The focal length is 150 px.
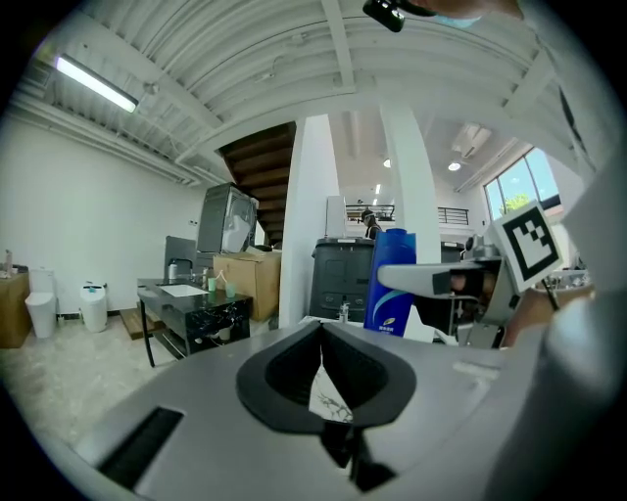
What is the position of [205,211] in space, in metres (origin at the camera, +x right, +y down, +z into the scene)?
(-1.399, -0.466, 1.585)

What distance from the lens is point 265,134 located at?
5.364 feet

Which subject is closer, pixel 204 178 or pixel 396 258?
pixel 396 258

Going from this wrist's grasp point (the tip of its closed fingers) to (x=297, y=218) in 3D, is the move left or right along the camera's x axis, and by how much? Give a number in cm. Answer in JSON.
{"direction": "left", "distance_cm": 16.6}

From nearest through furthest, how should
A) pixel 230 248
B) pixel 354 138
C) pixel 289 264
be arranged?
pixel 289 264 < pixel 230 248 < pixel 354 138

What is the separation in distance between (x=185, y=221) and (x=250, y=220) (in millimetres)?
1858

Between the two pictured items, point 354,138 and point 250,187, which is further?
point 354,138

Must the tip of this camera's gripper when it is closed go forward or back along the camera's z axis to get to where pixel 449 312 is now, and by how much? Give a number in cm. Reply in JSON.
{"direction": "forward", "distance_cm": 2.2}

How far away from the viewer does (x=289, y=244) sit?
1.165 m

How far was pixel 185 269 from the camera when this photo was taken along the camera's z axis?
2.328m

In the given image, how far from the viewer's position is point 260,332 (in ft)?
4.046

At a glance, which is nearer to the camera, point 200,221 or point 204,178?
point 200,221

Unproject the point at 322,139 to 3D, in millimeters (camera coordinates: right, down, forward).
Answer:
(100, -1667, 1951)

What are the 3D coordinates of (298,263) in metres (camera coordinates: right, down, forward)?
(-0.155, 0.131, 1.271)

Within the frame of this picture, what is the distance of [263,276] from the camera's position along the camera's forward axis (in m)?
1.018

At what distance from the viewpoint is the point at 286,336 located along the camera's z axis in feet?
0.276

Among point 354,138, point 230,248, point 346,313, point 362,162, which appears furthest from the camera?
point 362,162

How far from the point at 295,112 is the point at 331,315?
1978 millimetres

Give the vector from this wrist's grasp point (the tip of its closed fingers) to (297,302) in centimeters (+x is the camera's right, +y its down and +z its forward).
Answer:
(-17.5, 42.8, 115.0)

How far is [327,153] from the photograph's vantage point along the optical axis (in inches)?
89.99

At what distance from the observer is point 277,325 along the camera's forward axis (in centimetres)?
149.5

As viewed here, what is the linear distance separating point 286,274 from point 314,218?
0.813m

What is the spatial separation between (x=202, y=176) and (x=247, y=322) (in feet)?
8.957

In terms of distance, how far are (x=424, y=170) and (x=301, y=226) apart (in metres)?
1.020

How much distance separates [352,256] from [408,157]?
0.797m

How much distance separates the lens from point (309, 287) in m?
1.552

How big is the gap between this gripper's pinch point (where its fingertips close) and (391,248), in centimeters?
11.2
